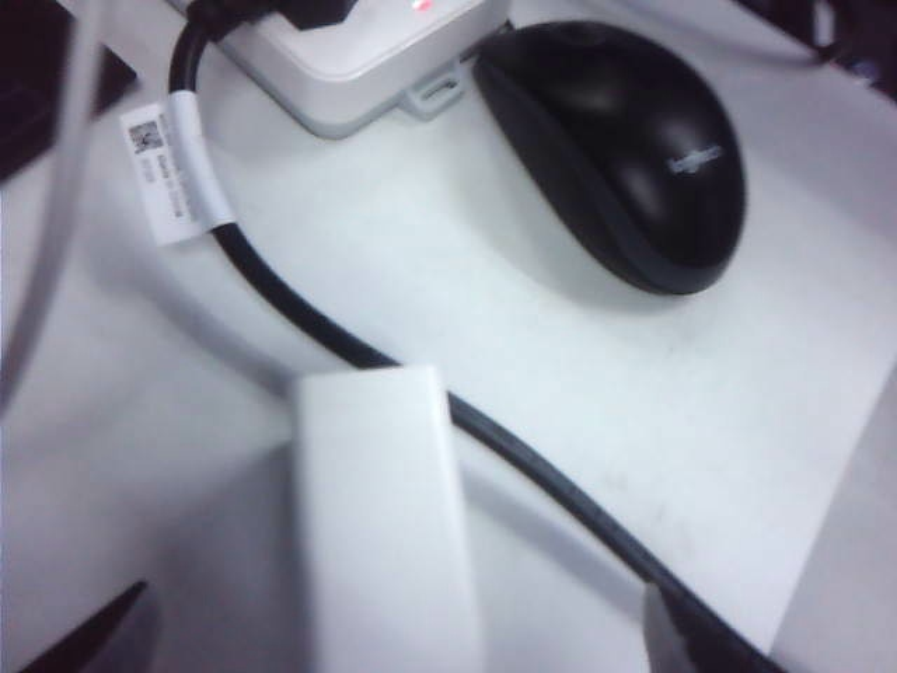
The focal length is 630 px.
Guess how far the power strip is from the lens. (Unit: centimetres) Roughly is fine. Reply in plain English.
Answer: Somewhere near 18 centimetres.
Guess how far the mouse is from the lens. (Unit: centimetres) Roughly is fine. Reply in plain English.
Answer: Somewhere near 18 centimetres.
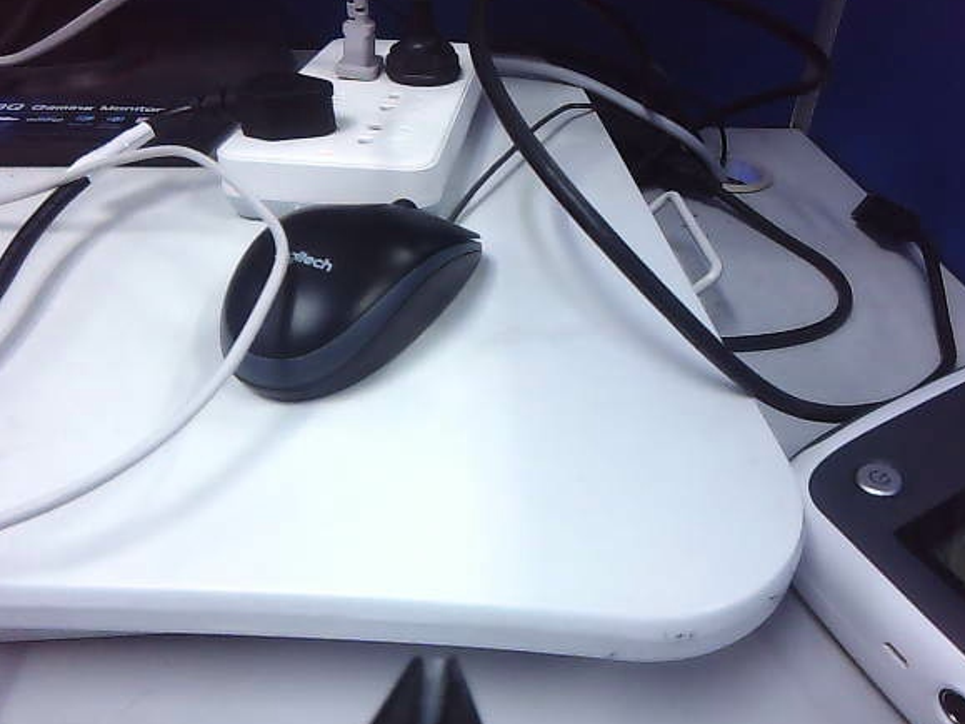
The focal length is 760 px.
Guess how far the black mouse at (x=344, y=294) is from the lens. (Unit: centimetres) Roughly is fine. Reply in plain English.
Answer: Somewhere near 24 centimetres.
Guess how far the white power strip at (x=352, y=132) is from the lens. (Unit: centimetres) Roughly is fine. Reply in plain English.
Answer: Somewhere near 34 centimetres.
